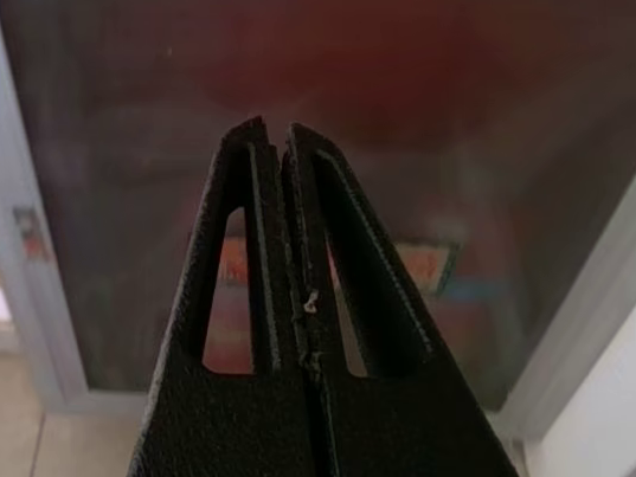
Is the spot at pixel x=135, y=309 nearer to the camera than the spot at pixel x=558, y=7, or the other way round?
the spot at pixel x=558, y=7

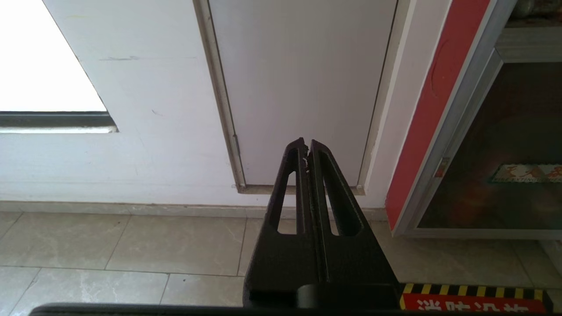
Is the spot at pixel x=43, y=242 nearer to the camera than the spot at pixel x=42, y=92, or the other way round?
the spot at pixel x=42, y=92

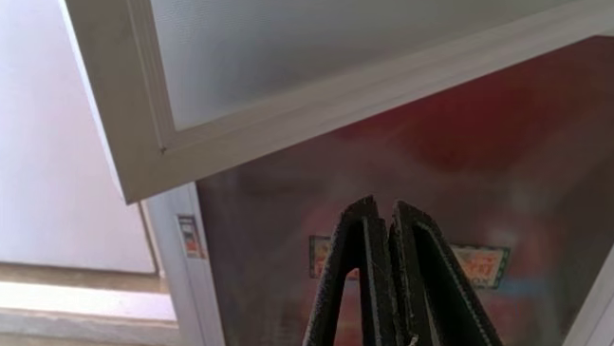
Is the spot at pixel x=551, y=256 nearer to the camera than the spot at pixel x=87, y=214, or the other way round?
the spot at pixel x=551, y=256

